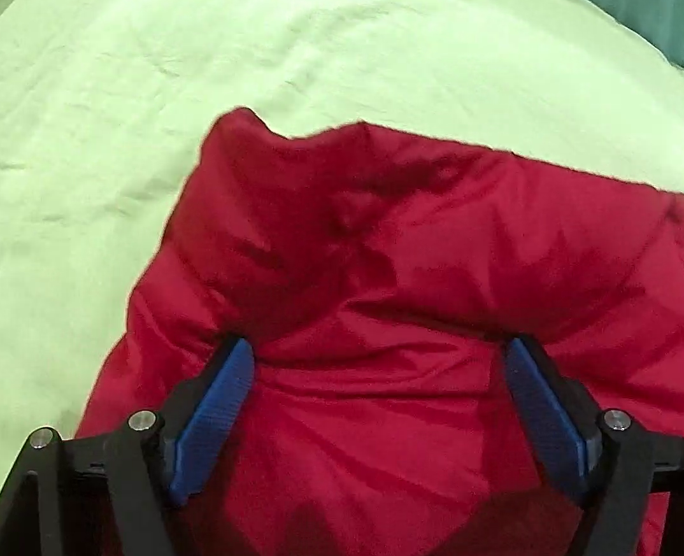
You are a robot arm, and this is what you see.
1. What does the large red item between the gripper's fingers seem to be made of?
It seems to be made of soft, padded fabric.
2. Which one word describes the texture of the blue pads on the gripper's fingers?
Ridged
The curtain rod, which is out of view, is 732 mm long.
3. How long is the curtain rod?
732 mm
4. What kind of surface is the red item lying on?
It is lying on a light green cloth that looks like a sheet.
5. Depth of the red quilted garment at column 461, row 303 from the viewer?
10.9 cm.
